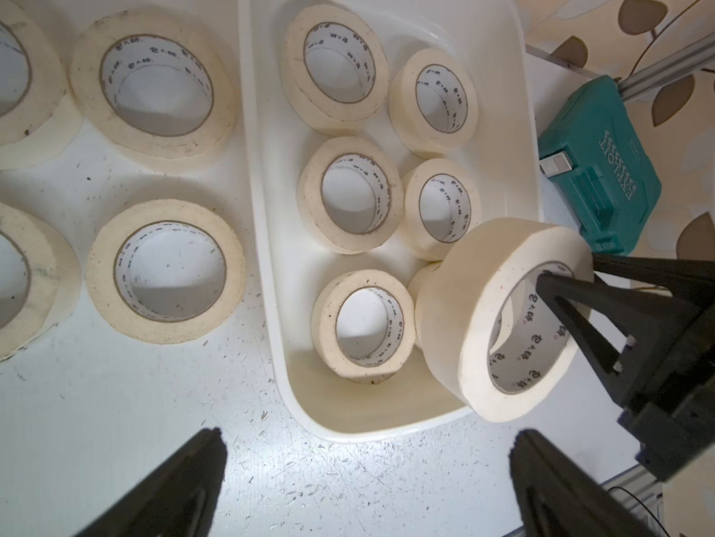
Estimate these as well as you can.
Q: How far does the arm still need to advance before the fingertips are even with the top roll at x=330, y=29, in millimeters? No need to be exact.
A: About 335 millimetres along the axis.
Q: What's the left-right and up-down distance between where the gripper is pointing and the top roll at x=330, y=29, in millimeters? No need to be exact.
A: Just 41 millimetres to the left and 157 millimetres up.
